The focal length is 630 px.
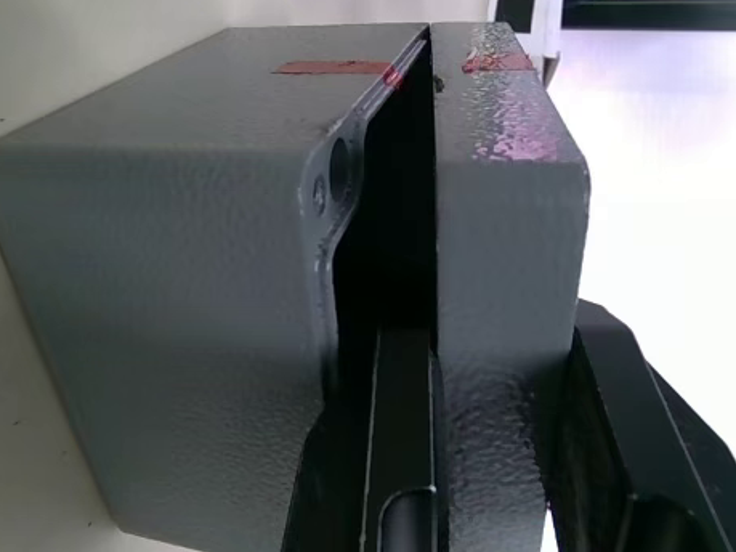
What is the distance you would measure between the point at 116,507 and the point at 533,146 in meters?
0.088

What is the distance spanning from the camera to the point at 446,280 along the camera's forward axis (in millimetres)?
73

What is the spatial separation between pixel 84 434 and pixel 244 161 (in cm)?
5.7

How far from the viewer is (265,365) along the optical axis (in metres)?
0.079

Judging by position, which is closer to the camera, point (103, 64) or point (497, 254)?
point (497, 254)

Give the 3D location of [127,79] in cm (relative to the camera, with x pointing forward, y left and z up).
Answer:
(9.7, 3.7, 3.1)

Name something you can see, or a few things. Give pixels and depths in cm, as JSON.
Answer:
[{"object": "lid", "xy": [505, 257], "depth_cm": 7.0}]

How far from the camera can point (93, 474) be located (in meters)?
0.103

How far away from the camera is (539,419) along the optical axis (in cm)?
8.0

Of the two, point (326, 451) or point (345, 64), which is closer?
point (326, 451)

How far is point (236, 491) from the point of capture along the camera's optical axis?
9.5cm

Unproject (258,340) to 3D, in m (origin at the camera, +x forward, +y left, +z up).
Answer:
(0.077, 0.013, -0.008)

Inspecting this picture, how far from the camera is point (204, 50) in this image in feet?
0.374

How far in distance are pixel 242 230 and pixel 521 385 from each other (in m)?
0.039

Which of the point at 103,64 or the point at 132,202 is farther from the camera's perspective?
the point at 103,64

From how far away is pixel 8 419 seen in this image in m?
0.086

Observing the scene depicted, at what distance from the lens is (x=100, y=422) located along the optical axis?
0.095 metres

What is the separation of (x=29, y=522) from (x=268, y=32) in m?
0.097
